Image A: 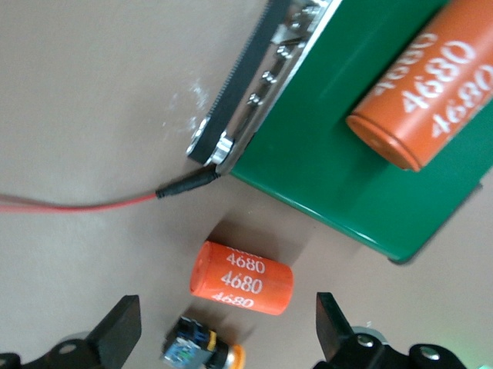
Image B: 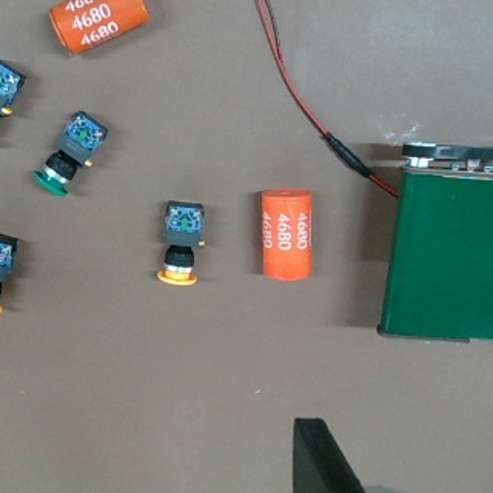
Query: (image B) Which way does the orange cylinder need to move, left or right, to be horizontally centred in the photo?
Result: right
